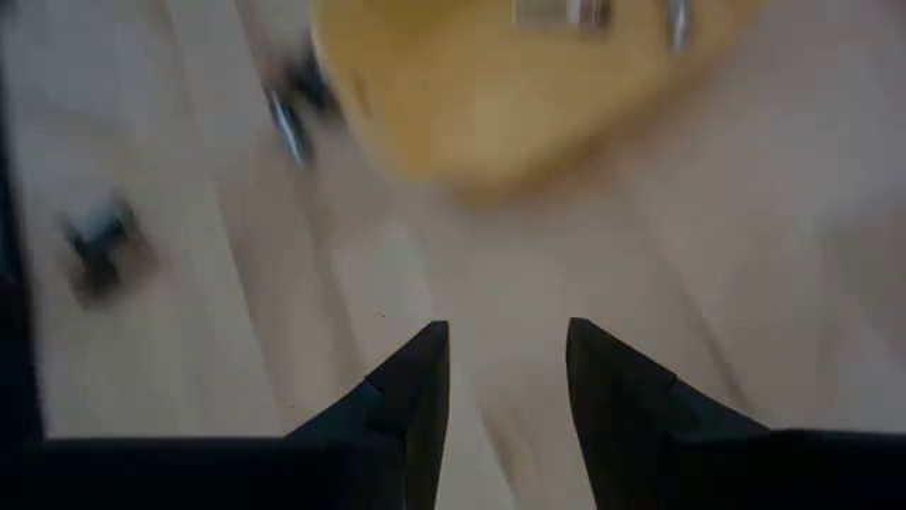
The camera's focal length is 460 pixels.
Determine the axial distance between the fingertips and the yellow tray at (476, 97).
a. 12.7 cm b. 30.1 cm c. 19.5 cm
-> a
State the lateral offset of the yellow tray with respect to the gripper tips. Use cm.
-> Left: 0.2 cm
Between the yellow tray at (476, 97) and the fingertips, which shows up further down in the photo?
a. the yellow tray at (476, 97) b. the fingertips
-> b
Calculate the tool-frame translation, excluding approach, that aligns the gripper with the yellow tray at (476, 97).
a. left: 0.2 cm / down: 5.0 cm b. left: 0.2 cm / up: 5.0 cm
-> b
